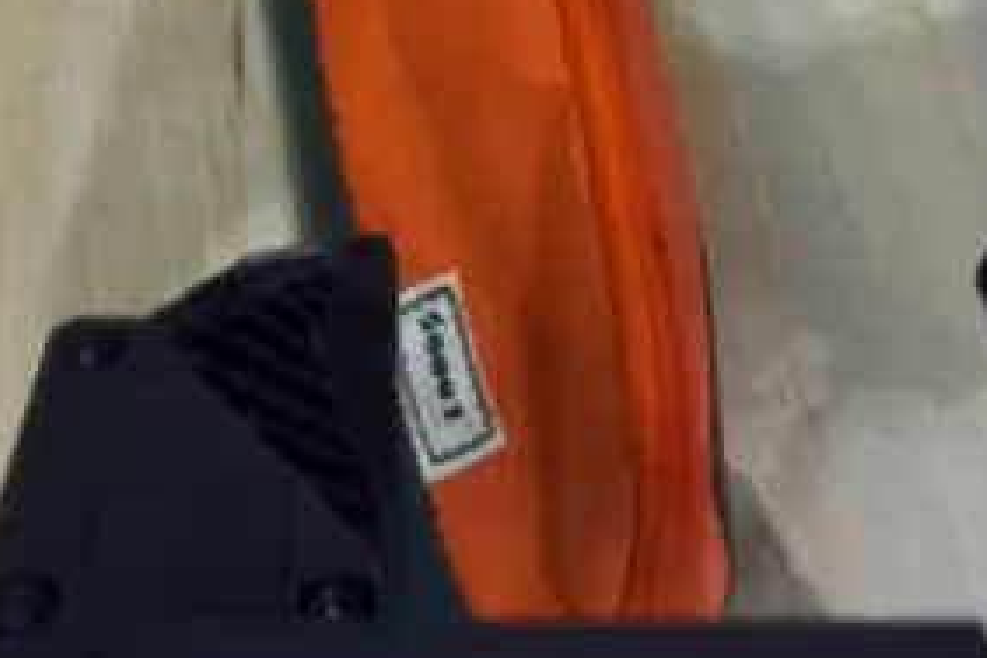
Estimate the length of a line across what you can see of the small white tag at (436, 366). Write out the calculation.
True span ≈ 3.8 cm
Edge pixels: (412, 287), (467, 468)
Span in the image = √((467 − 412)² + (468 − 287)²) = 189 px
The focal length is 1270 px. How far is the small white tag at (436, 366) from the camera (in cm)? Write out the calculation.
Depth = focal length × true span ÷ span in the image = 1270 × 3.8 ÷ 189 = 25.5 cm
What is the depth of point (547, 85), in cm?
23.1
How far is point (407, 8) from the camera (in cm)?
27.0
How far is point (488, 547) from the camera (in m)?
0.236
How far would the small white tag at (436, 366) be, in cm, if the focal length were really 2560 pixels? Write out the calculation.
Depth = focal length × true span ÷ span in the image = 2560 × 3.8 ÷ 189 = 51.5 cm
